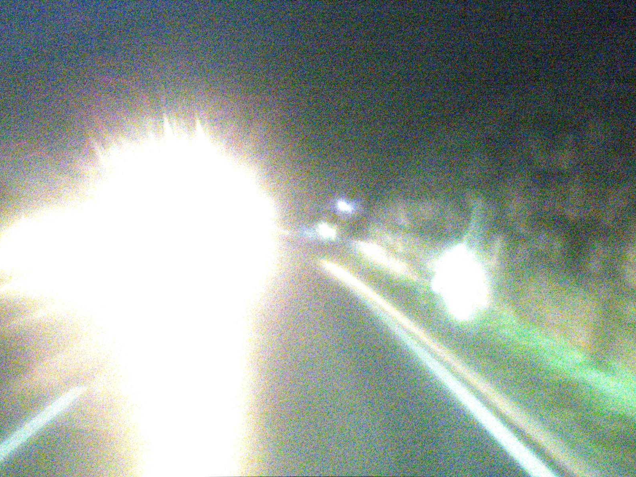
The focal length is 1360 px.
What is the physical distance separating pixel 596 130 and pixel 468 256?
3494 millimetres

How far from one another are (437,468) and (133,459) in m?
1.93

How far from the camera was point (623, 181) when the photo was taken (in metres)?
12.7

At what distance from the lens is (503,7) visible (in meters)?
48.8

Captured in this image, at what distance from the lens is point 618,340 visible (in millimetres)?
11305

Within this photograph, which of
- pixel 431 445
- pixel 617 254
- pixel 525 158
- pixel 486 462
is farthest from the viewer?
pixel 525 158

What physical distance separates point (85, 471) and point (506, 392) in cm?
442

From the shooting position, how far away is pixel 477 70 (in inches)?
2176

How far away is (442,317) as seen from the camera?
18791 mm

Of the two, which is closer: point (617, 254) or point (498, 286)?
point (617, 254)

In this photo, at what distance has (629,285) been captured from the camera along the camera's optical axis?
11.6 m

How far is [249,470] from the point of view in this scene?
8.36 meters

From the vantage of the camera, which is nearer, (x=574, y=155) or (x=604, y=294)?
(x=604, y=294)

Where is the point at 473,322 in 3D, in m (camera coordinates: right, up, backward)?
(1.98, -1.06, -17.35)

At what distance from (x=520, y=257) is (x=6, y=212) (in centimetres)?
1997

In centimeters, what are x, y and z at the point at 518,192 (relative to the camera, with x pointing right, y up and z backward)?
(273, 63, -1855)

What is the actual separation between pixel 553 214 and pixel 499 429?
6.36 metres

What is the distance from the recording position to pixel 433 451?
8.92 metres

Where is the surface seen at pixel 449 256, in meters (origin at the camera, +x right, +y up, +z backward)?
(1.69, -0.23, -17.50)

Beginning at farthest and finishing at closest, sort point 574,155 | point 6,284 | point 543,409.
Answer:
point 6,284, point 574,155, point 543,409

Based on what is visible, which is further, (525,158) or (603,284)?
(525,158)

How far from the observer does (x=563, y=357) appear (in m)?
12.8

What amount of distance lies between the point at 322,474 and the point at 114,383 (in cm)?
451
